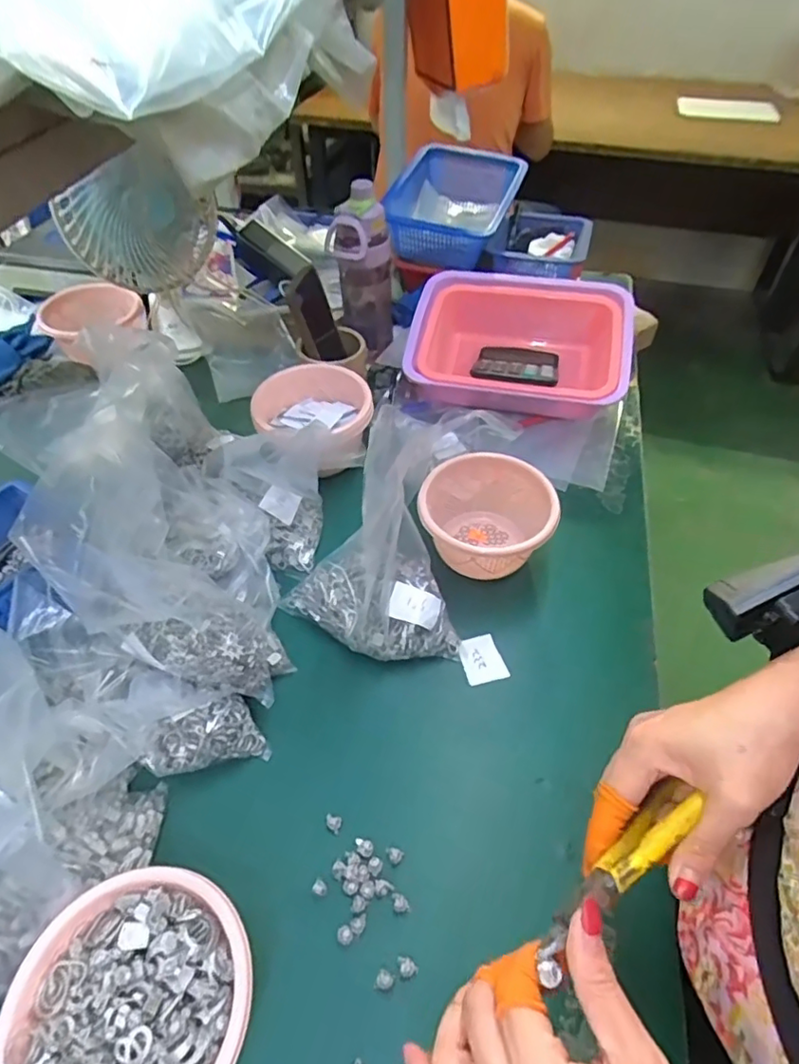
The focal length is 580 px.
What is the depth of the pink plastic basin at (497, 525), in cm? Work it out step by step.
Edge pixels: (417, 511), (561, 511)
Real size ~ 16.8 cm
Apparent size = 561 - 417 = 144 px
Distance = focal length * real size / apparent size = 580 * 16.8 / 144 = 67.7 cm
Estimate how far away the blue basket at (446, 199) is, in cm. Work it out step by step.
Edge pixels: (382, 198), (515, 198)
Real size ~ 23.0 cm
Apparent size = 515 - 382 = 133 px
Distance = focal length * real size / apparent size = 580 * 23.0 / 133 = 100.3 cm
